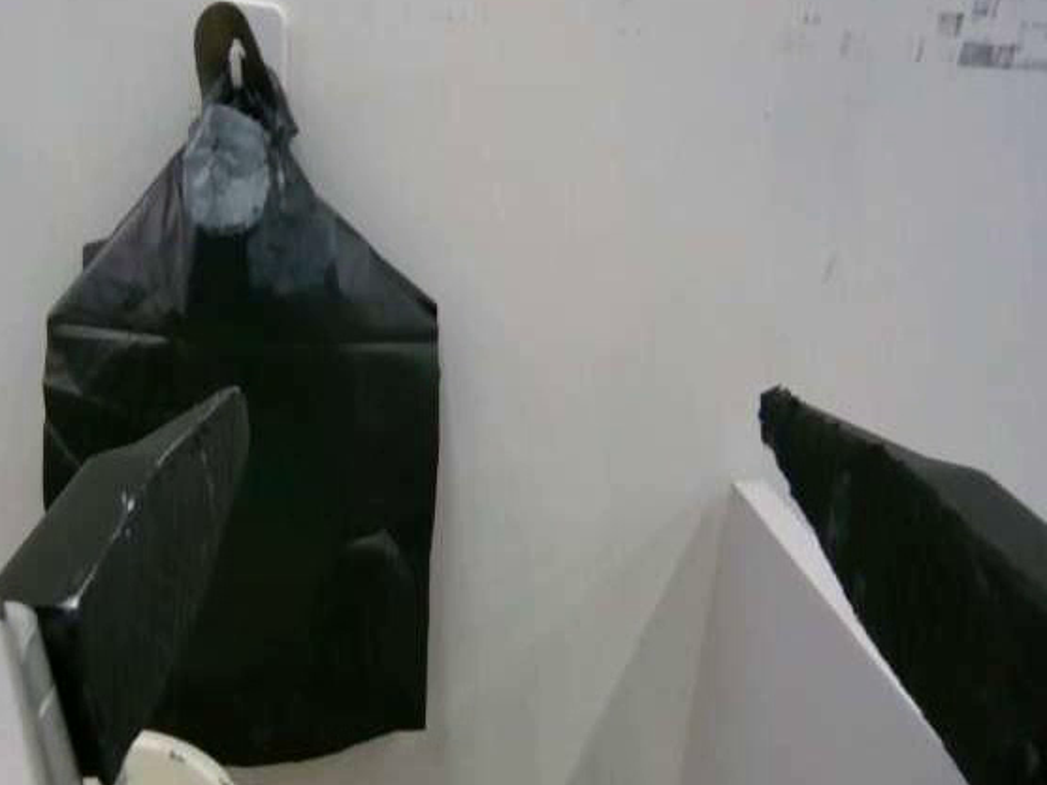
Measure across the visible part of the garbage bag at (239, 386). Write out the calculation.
Actual span ~ 28.0 cm
Edge pixels: (44, 386), (437, 386)
Span in the image = 437 - 44 = 393 px
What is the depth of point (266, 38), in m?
0.415
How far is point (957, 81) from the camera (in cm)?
40.1
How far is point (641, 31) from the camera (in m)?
0.404
